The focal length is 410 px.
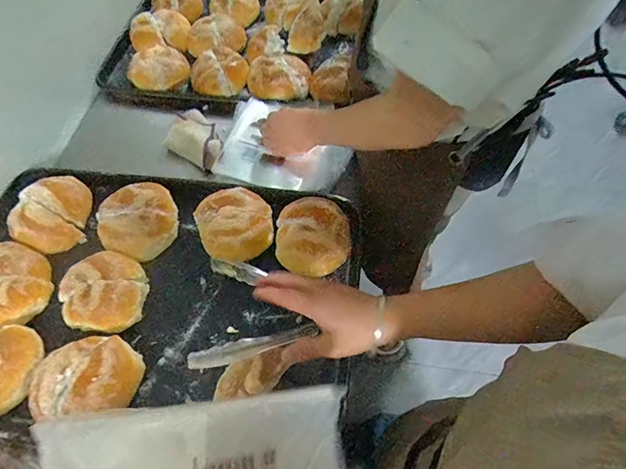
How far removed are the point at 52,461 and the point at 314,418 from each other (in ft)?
0.542

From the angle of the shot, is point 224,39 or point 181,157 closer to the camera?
point 181,157

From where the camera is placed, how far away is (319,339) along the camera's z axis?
1.284 ft

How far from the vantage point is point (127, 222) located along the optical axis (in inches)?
23.83

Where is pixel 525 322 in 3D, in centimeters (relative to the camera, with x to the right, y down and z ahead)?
(20.1, 8.3, 38.9)

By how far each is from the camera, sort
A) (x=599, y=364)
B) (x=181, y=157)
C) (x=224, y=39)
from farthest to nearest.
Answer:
(x=224, y=39), (x=181, y=157), (x=599, y=364)

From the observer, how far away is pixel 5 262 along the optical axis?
1.911ft

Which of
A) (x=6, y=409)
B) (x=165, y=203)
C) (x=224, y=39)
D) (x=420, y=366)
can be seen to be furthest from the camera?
(x=224, y=39)

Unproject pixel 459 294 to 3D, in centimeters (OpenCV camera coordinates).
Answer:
(14.6, 5.9, 40.8)

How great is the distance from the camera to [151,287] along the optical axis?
2.048 feet

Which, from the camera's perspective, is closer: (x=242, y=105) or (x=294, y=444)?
(x=294, y=444)

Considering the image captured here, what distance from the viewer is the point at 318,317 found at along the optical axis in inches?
15.59

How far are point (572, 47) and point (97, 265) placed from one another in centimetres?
66.4

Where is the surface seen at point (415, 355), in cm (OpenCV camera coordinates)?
(9.7, 11.5, 38.9)

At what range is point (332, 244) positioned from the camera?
0.590 metres

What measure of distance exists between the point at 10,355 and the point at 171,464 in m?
0.416

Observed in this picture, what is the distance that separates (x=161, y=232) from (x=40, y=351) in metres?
0.226

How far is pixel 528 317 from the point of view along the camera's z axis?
1.273 feet

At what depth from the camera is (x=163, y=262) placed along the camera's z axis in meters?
0.643

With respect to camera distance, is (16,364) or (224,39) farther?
(224,39)

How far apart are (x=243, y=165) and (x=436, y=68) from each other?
39.3 cm

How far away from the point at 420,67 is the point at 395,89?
5.7 centimetres

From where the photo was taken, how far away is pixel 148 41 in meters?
0.890
